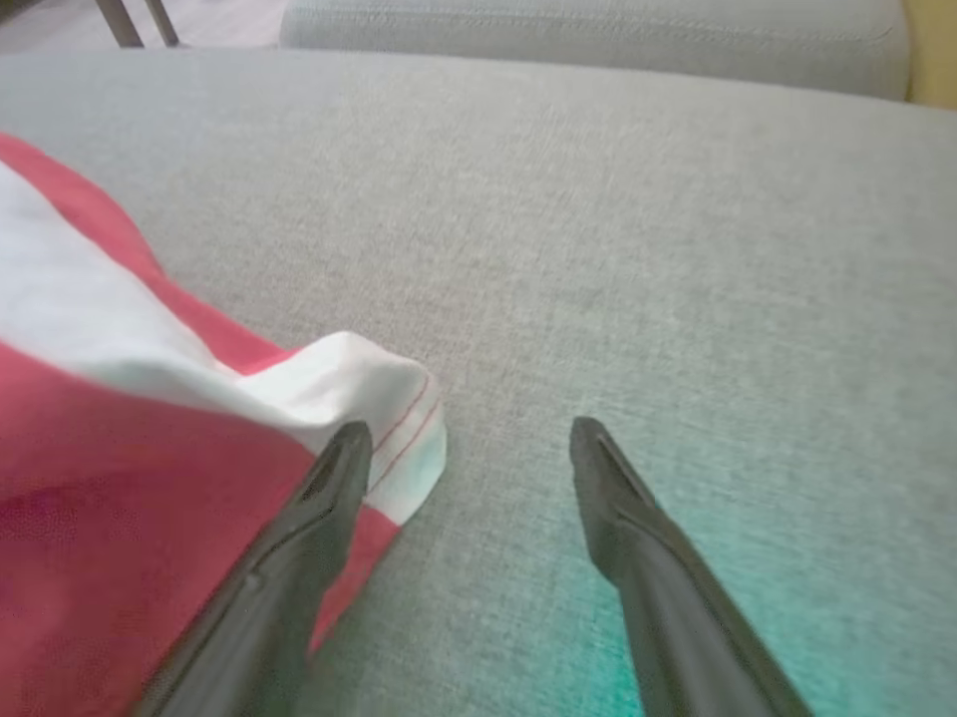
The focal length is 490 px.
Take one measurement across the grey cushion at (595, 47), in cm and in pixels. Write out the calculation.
Physical size ≈ 49.4 cm
Opposite edges: (305, 47), (908, 47)
Size in pixels = 908 - 305 = 603 px
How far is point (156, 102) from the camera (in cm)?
25.9
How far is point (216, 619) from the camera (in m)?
0.063
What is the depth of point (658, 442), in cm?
11.8
